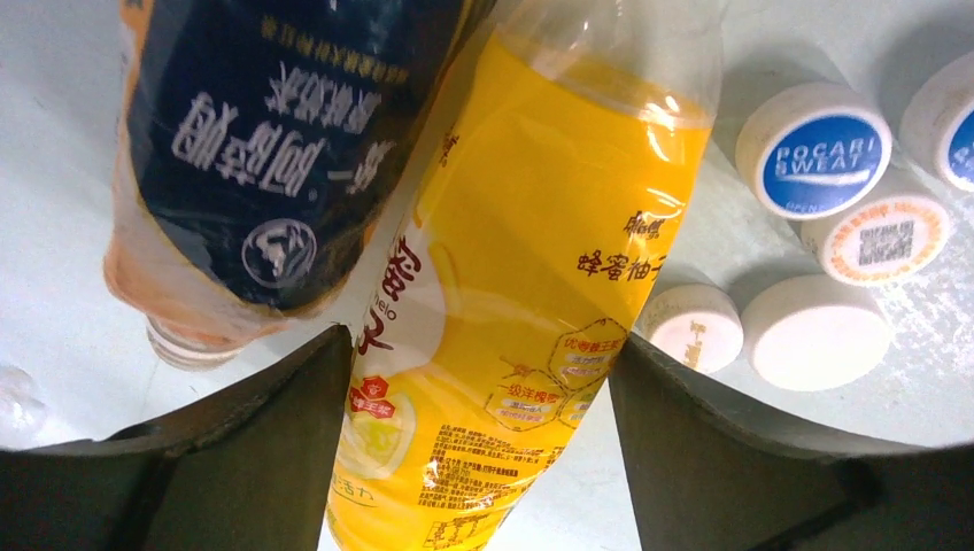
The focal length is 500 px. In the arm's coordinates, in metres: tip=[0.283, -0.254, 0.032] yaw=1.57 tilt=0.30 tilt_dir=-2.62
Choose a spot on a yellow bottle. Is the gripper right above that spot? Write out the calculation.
Yellow bottle: at (532, 243)
Going straight down, the gripper lands at: (482, 334)
Offset right in the picture ≈ 0.015 m
Offset up in the picture ≈ 0.046 m
Picture right, in the arm's axes = (cos(yaw), sin(yaw)) = (cos(1.57), sin(1.57)) = (0.001, 1.000)
Picture up, in the arm's axes = (-sin(yaw), cos(yaw)) = (-1.000, 0.001)
Move = offset right × picture right + offset up × picture up = 0.015 × (0.001, 1.000) + 0.046 × (-1.000, 0.001) = (-0.046, 0.015) m
New position = tip + move = (0.283, -0.254) + (-0.046, 0.015) = (0.237, -0.239) m
Distance to move = √((-0.046)² + 0.015²) = 0.048 m
Lined up (within 0.02 m)? 0.048 ≥ 0.02, so no
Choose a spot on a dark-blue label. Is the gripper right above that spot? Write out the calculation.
Dark-blue label: at (826, 157)
Going straight down, the gripper lands at: (482, 334)
Offset right in the picture ≈ 0.079 m
Offset up in the picture ≈ 0.058 m
Picture right, in the arm's axes = (cos(yaw), sin(yaw)) = (cos(1.57), sin(1.57)) = (0.001, 1.000)
Picture up, in the arm's axes = (-sin(yaw), cos(yaw)) = (-1.000, 0.001)
Move = offset right × picture right + offset up × picture up = 0.079 × (0.001, 1.000) + 0.058 × (-1.000, 0.001) = (-0.058, 0.079) m
New position = tip + move = (0.283, -0.254) + (-0.058, 0.079) = (0.225, -0.175) m
Distance to move = √((-0.058)² + 0.079²) = 0.098 m
Lined up (within 0.02 m)? 0.098 ≥ 0.02, so no
